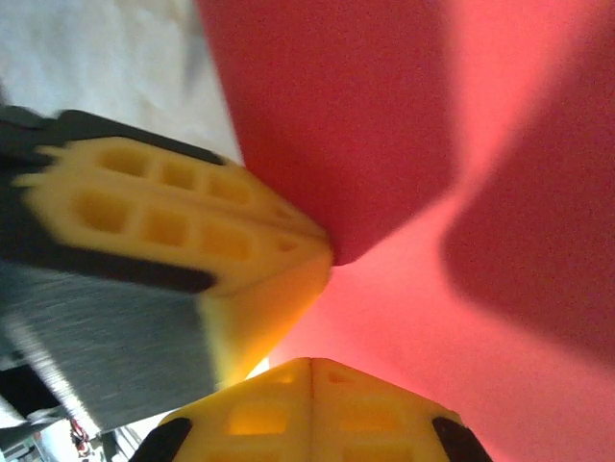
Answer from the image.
From this vantage point, how far off is the spot at (537, 402)?
Options: 0.8 in | 1.2 in | 3.0 in | 1.9 in
3.0 in
Order the spot at (154, 314) and the spot at (334, 115) by distance to the camera: which is closest?
Options: the spot at (154, 314) | the spot at (334, 115)
the spot at (154, 314)
Length of the straight line joining the spot at (154, 314) and the spot at (334, 115)?
Options: 2.3 in | 1.5 in | 0.9 in | 0.6 in
2.3 in
Looking at this photo, what's the depth of the spot at (496, 335)?
Options: 7.0 in | 3.0 in | 4.6 in | 2.0 in
3.0 in
